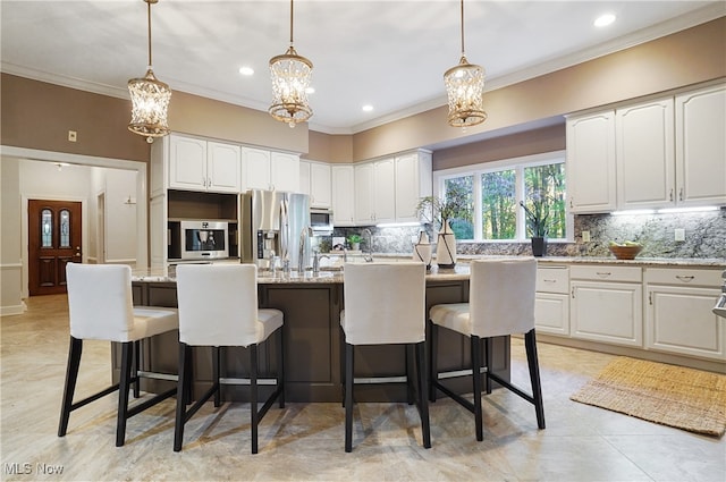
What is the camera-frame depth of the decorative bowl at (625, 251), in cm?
369.3
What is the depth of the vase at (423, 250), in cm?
293.2
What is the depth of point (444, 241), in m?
2.99
